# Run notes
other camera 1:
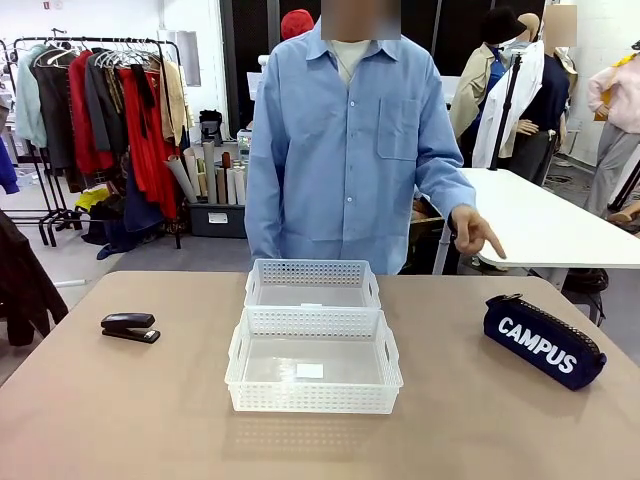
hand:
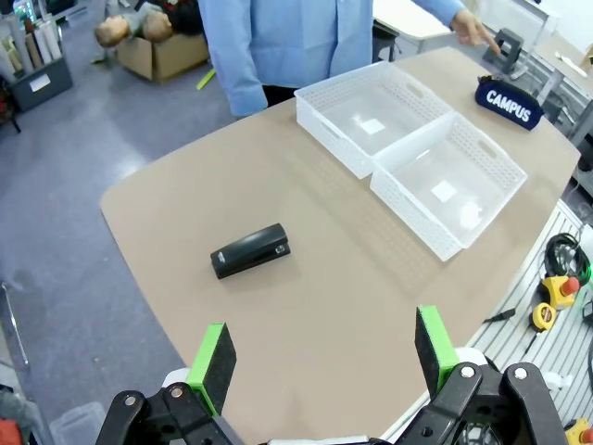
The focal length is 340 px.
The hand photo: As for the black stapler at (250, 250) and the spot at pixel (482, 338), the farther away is the spot at pixel (482, 338).
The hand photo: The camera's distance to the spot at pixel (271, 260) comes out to 51.7 cm.
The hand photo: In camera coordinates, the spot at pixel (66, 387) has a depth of 109.0 cm.
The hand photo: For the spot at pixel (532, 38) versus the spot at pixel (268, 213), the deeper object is the spot at pixel (532, 38).
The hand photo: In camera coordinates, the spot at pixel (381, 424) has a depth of 40.2 cm.
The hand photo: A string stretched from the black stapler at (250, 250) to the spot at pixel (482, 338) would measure 52.1 cm.
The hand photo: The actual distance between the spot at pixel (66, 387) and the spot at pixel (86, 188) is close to 108.1 cm.
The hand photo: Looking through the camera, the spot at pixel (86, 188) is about 164.0 cm away.
